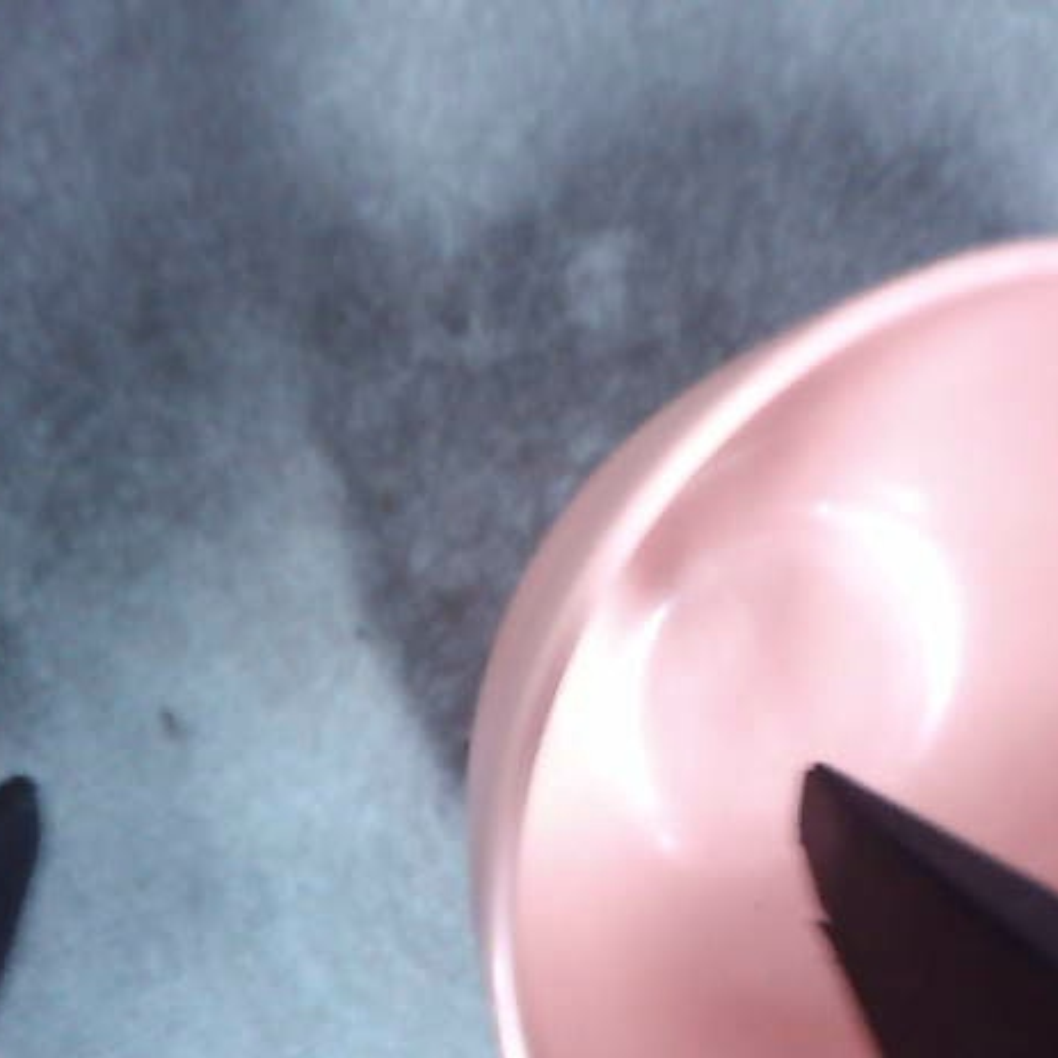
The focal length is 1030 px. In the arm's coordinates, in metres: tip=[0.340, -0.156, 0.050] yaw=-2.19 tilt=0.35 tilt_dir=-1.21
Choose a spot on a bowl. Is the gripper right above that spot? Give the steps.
Bowl: at (855, 558)
Spot straight below the gripper: (432, 799)
Error right in the image ~ 0.069 m
Error up in the image ~ 0.026 m
Image right, in the arm's axes = (cos(yaw), sin(yaw)) = (cos(-2.19), sin(-2.19)) = (-0.580, -0.814)
Image up, in the arm's axes = (-sin(yaw), cos(yaw)) = (0.814, -0.580)
Move = error right * image right + error up * image up = 0.069 * (-0.580, -0.814) + 0.026 * (0.814, -0.580) = (-0.019, -0.071) m
New position = tip + move = (0.340, -0.156) + (-0.019, -0.071) = (0.321, -0.227) m
Length of the move = sqrt((-0.019)**2 + (-0.071)**2) = 0.073 m
Lined up (within 0.02 m)? 0.073 >= 0.02, so no
